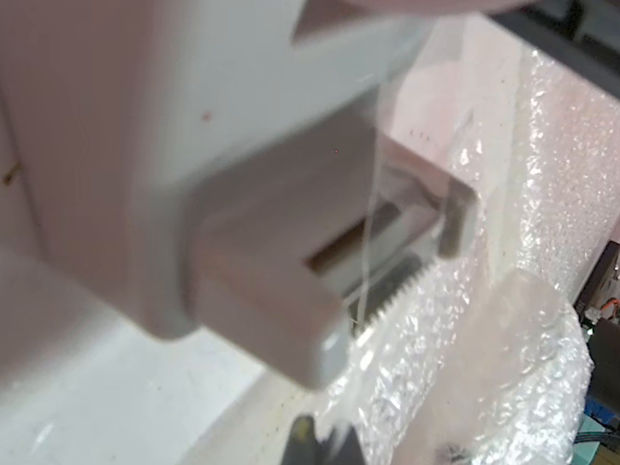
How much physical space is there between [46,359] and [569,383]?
0.781ft

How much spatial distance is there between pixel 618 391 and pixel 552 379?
26.1 centimetres

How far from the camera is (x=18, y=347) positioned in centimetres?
8.5

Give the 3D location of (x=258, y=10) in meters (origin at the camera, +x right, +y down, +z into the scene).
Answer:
(-0.004, -0.018, 0.048)

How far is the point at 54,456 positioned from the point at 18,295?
32mm

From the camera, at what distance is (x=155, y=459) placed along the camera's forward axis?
4.79 inches

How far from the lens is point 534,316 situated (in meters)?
0.258

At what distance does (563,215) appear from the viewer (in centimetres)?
32.5

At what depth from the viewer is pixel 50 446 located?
0.322ft

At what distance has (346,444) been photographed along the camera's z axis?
0.303 ft

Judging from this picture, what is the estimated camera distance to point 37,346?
88 mm

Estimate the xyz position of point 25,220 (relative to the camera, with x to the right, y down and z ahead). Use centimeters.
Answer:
(-3.8, -0.2, 7.7)

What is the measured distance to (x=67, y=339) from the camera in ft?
0.299

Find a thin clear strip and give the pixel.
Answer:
(364,245)
